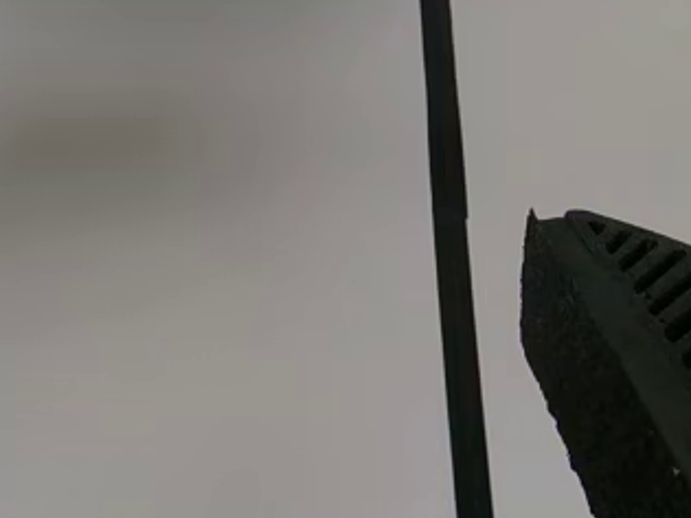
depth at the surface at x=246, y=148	0.478 m
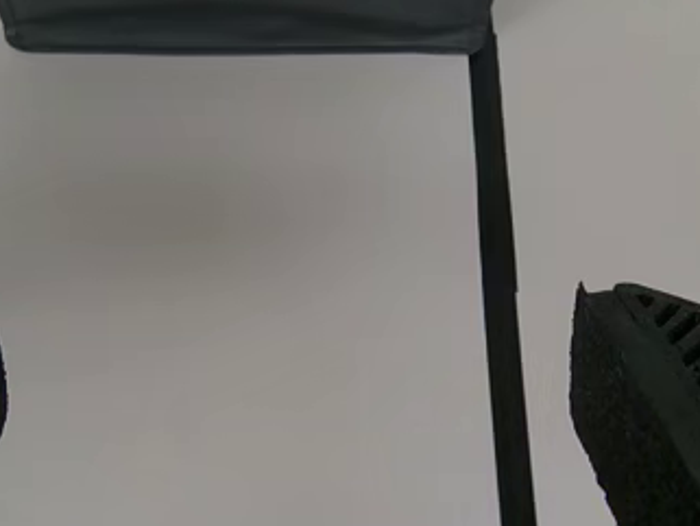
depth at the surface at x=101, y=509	0.415 m
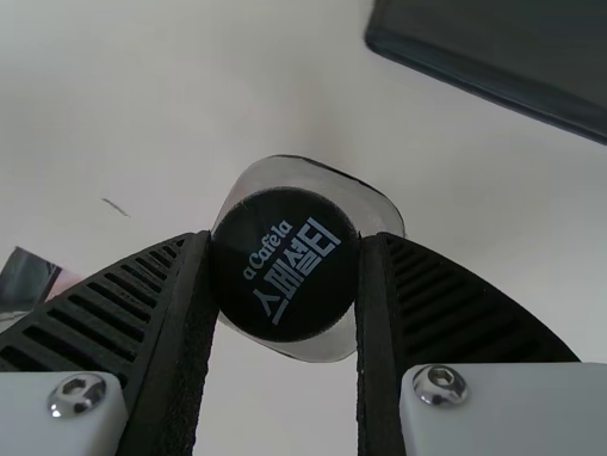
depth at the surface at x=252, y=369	0.323 m
